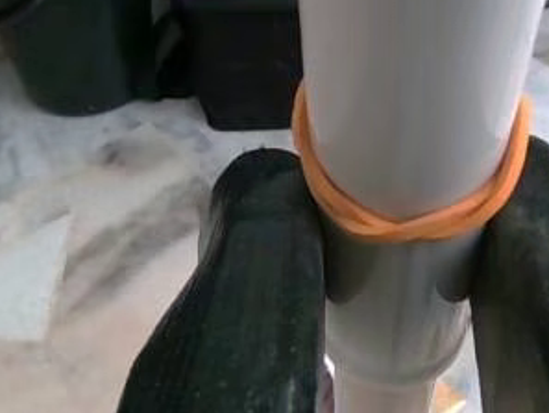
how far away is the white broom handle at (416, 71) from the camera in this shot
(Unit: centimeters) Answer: 6.2 cm
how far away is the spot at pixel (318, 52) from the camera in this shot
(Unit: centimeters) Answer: 6.7 cm
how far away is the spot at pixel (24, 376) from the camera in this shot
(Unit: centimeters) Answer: 94.7 cm
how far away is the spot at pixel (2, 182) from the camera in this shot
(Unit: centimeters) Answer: 117.5 cm
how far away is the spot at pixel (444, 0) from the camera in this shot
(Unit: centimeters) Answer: 5.8 cm
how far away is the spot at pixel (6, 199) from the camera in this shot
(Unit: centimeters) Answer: 114.9 cm
